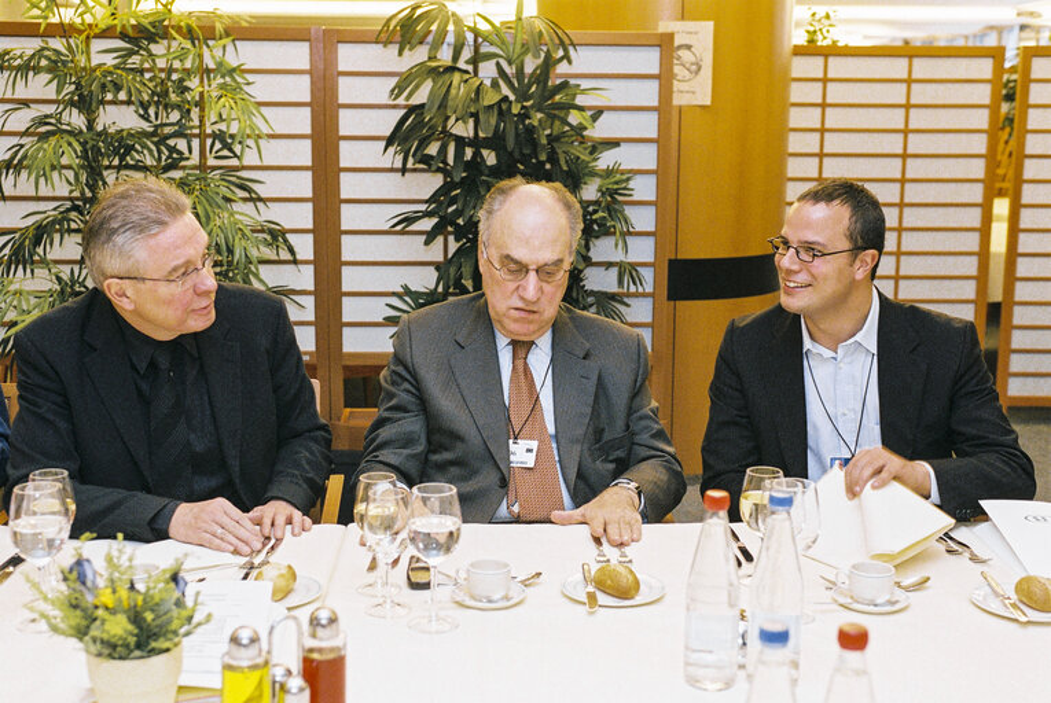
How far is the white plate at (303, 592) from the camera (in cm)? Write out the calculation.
Opposite edges: (312, 577), (288, 610)
Actual size across the view ≈ 6.5 cm
Apparent size = sqrt((312 - 288)^2 + (610 - 577)^2) = 41 px
Focal length ≈ 1050 px
Depth = focal length * actual size / apparent size = 1050 * 6.5 / 41 = 166.5 cm
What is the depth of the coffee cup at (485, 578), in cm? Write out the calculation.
Opposite edges: (464, 581), (512, 581)
Actual size across the view ≈ 7.8 cm
Apparent size = 512 - 464 = 48 px
Depth = focal length * actual size / apparent size = 1050 * 7.8 / 48 = 170.6 cm
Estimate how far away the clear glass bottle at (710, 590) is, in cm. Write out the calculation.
Opposite edges: (717, 489), (709, 691)
Actual size across the view ≈ 27.9 cm
Apparent size = sqrt((717 - 709)^2 + (691 - 489)^2) = 202 px
Depth = focal length * actual size / apparent size = 1050 * 27.9 / 202 = 145.0 cm
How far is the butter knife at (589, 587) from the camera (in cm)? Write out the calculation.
Opposite edges: (587, 562), (592, 612)
Actual size across the view ≈ 8.3 cm
Apparent size = sqrt((592 - 587)^2 + (612 - 562)^2) = 50 px
Depth = focal length * actual size / apparent size = 1050 * 8.3 / 50 = 174.3 cm
